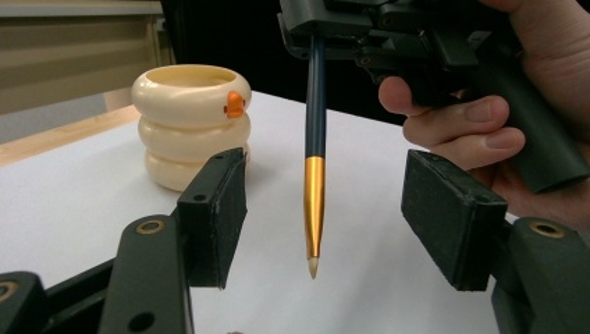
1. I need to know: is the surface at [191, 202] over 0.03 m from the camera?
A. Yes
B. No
A
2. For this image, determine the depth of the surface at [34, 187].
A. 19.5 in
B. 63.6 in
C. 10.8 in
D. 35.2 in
C
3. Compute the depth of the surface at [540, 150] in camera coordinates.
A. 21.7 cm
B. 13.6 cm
B
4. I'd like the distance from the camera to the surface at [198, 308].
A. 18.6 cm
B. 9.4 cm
A
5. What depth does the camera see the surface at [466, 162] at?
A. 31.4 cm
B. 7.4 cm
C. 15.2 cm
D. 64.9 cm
C
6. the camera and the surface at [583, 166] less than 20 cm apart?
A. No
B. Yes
B
